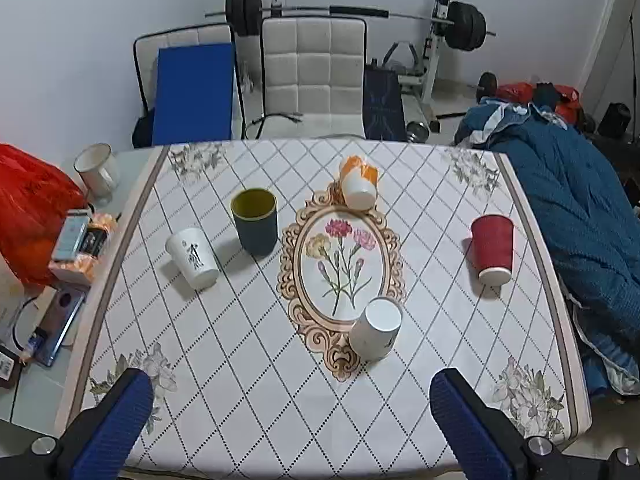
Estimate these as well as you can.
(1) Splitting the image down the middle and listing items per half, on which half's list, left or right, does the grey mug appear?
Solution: left
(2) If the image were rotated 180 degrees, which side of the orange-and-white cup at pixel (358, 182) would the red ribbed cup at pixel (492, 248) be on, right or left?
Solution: left
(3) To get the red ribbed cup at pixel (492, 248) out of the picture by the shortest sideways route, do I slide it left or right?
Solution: right
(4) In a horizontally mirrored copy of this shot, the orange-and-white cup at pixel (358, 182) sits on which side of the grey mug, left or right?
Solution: left
